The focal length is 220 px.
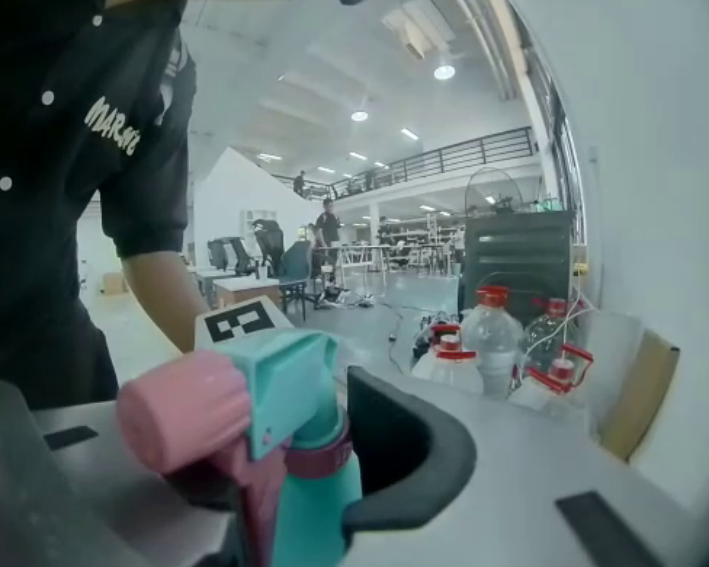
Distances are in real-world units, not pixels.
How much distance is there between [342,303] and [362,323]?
2.510ft

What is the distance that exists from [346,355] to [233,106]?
2800mm

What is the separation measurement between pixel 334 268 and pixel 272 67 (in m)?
2.64

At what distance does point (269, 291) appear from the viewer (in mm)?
1683

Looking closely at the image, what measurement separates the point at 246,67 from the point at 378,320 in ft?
9.08

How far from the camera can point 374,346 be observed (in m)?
1.67

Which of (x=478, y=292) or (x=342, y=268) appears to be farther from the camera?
(x=342, y=268)

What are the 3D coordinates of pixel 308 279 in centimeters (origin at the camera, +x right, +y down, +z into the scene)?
(-45.1, -3.3, 215.2)

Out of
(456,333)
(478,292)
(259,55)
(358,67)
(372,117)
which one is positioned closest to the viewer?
(456,333)

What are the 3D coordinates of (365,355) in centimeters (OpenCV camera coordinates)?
(8.2, 50.0, 153.0)

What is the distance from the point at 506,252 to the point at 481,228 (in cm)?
15.8

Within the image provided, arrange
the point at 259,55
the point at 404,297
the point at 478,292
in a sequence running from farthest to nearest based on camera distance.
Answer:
the point at 404,297, the point at 259,55, the point at 478,292

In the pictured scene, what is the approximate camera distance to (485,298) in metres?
0.87

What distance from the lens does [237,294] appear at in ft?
4.75

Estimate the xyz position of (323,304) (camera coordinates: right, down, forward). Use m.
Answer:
(-0.380, 0.263, 2.702)

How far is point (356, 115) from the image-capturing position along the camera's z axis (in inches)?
212.63

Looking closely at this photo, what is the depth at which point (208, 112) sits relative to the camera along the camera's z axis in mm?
1782

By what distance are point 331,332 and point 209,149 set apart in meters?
3.28

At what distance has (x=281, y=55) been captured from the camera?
3.966ft

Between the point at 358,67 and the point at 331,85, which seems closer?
the point at 358,67

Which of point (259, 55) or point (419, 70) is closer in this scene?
point (259, 55)

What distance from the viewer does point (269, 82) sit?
1494 millimetres

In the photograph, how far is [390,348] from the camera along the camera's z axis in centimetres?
163.1
